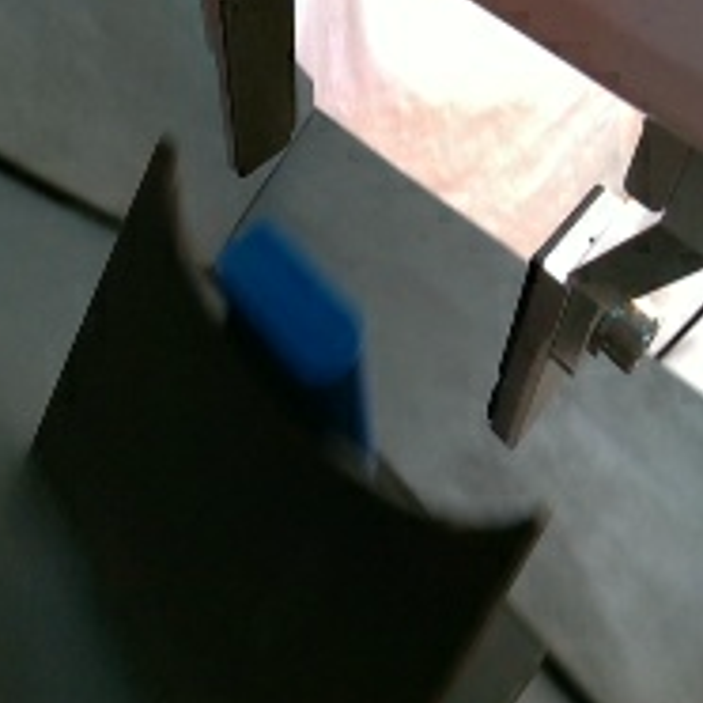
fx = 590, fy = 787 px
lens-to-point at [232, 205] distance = 0.49 m
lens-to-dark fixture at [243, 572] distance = 0.12 m
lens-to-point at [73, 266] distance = 0.29 m
